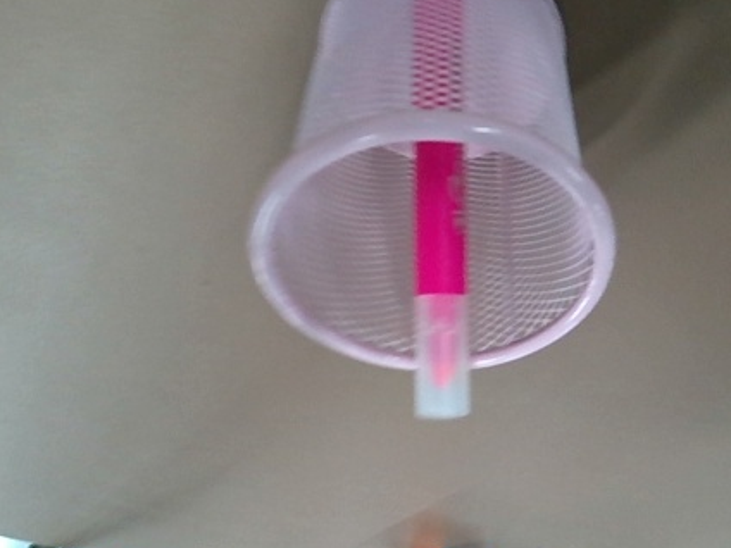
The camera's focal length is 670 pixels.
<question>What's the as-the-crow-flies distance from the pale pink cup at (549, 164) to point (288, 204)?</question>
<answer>2.8 inches.</answer>
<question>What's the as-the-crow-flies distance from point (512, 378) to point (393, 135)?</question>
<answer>10.3 inches.</answer>
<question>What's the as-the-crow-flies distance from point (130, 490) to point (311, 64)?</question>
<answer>16.0 inches.</answer>
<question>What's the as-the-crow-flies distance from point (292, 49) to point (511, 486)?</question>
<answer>14.3 inches.</answer>
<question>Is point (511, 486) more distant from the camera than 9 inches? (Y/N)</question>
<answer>Y.</answer>
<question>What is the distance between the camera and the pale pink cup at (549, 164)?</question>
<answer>5.3 inches.</answer>
